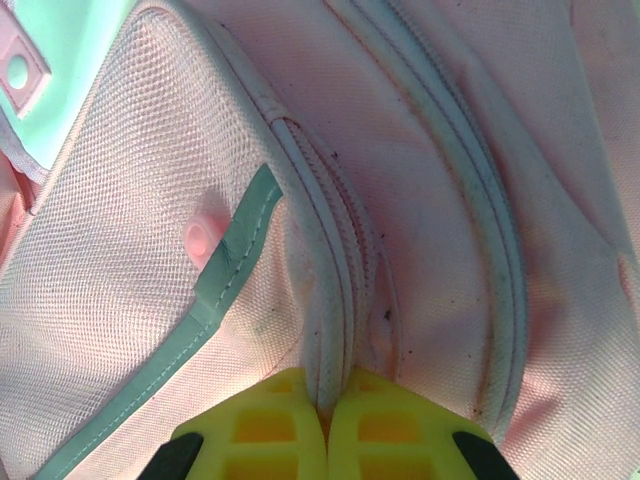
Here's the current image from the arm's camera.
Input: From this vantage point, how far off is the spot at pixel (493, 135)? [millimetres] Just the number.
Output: 91
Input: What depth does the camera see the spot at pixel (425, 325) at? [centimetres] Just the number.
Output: 9.4
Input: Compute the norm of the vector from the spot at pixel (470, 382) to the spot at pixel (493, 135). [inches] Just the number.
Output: 2.3
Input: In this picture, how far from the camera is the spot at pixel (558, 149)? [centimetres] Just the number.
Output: 9.1
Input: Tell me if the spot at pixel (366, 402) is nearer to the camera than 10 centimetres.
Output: Yes
